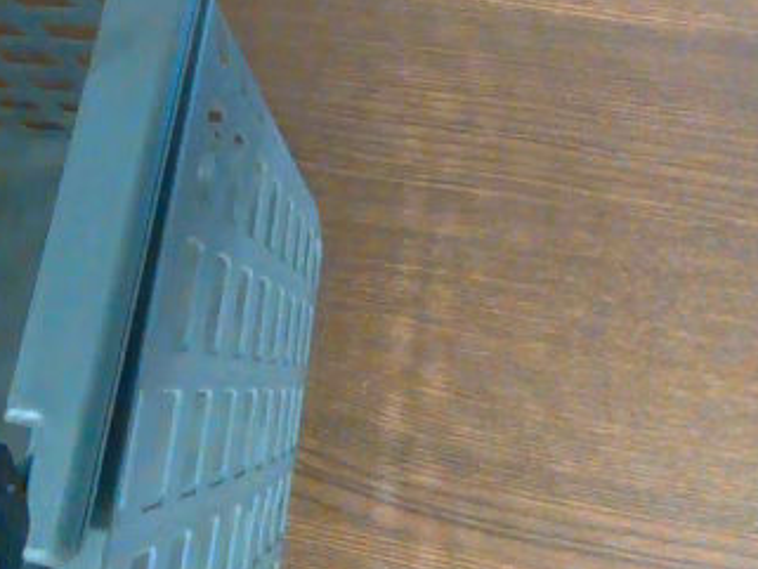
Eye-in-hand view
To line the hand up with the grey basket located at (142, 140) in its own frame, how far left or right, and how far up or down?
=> It's 1.6in to the left and 1.1in up in the gripper's frame.
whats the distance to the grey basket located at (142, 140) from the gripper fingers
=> Something like 2.6in.
